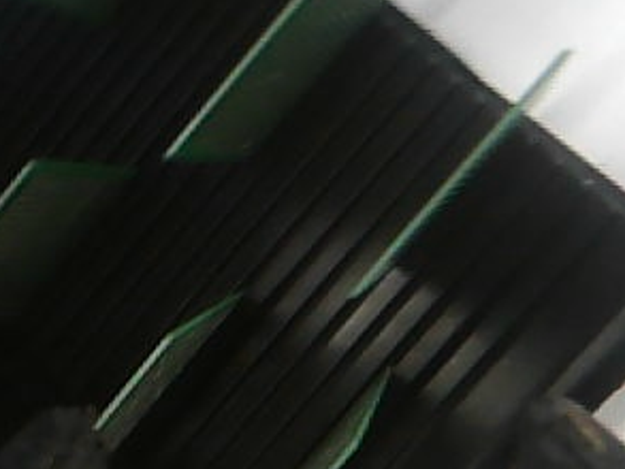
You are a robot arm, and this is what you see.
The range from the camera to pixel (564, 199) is 10.2 in.
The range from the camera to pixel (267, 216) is 11.5 in.
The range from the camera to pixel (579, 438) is 4.1 in.
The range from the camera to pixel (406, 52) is 11.4 in.
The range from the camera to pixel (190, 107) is 12.3 in.
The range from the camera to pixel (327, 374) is 10.9 in.
